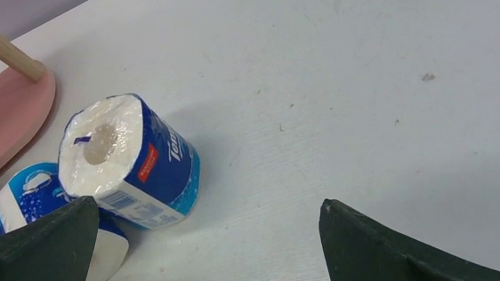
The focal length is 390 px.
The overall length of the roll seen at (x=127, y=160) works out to 145 mm.
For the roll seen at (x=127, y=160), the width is 99 mm.
